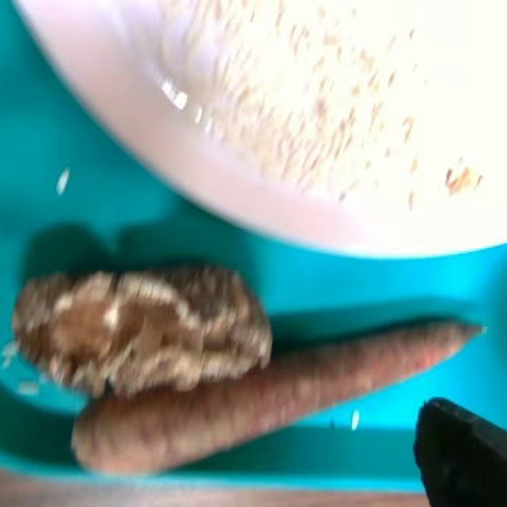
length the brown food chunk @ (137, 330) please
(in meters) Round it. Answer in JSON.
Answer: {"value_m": 0.07}
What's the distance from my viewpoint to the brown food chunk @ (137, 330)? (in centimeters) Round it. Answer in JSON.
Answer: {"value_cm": 12}
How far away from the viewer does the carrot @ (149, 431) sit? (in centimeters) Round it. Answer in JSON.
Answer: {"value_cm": 13}
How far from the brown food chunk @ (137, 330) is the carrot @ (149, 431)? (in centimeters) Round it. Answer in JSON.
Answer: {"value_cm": 3}
